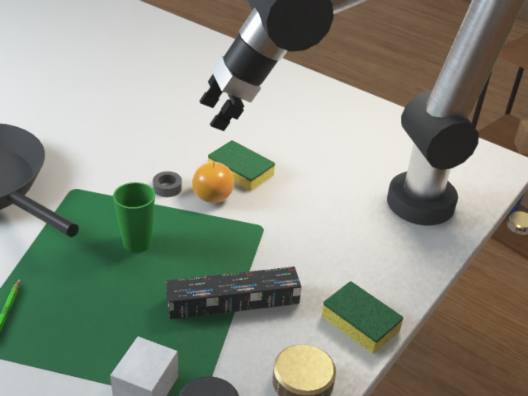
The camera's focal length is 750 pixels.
depth of point (183, 1) ... 3.626 meters
depth of the sponge at (362, 317) ... 1.089 meters
depth of the cup at (135, 217) ... 1.152 meters
depth of the box at (233, 292) ... 1.100 meters
depth of point (486, 203) ... 1.365 meters
